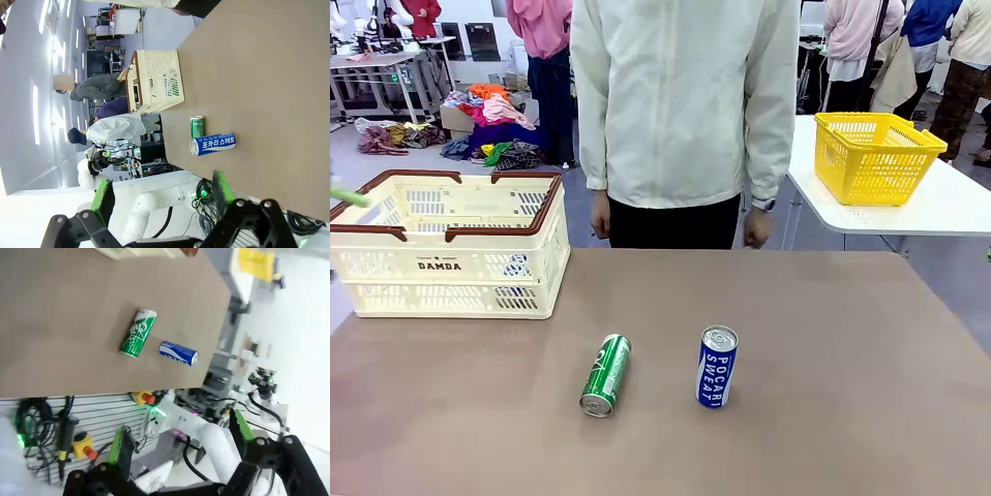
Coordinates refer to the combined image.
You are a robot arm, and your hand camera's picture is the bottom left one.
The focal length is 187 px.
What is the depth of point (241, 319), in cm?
422.7
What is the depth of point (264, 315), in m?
3.809
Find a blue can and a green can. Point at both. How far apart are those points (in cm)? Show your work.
Blue can: pixel (179, 353), depth ≈ 59.5 cm
Green can: pixel (138, 333), depth ≈ 47.1 cm
Gap across the image ≈ 11.9 cm
Depth gap = 59.5 - 47.1 = 12.4 cm
Total distance = √(gap across the image² + depth gap²) = √(11.9² + 12.4²) = 17.2 cm
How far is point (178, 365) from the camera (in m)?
0.781
